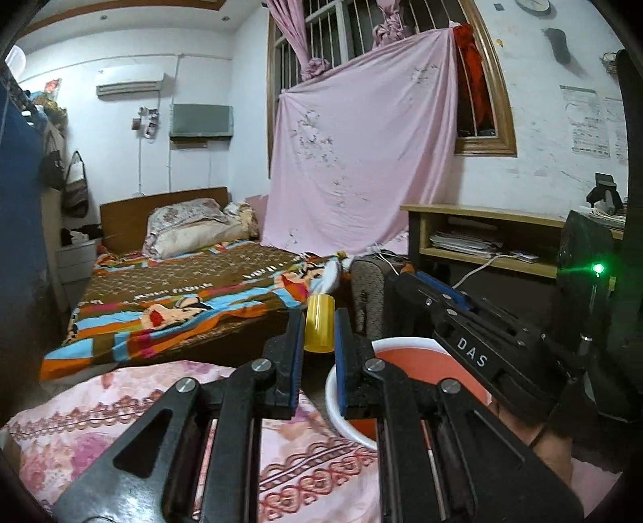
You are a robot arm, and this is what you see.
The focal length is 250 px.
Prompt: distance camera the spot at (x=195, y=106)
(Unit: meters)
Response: 2.065 m.

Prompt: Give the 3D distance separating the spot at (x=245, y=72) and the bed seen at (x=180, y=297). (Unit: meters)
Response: 2.418 m.

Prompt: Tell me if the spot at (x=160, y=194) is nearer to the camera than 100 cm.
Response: No.

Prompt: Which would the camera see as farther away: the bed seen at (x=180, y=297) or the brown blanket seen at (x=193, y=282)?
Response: The brown blanket.

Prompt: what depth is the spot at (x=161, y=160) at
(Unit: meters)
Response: 2.032 m.

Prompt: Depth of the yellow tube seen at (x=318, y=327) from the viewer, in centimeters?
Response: 11.5 cm.

